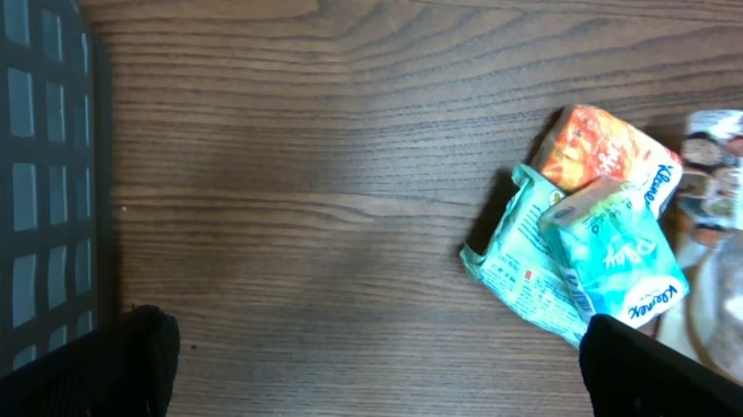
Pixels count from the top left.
The side of the gripper that the grey basket located at (29, 59) is on is the left.
For the fingertips to be even with the grey basket located at (29, 59), the arm must advance 10.1 cm.
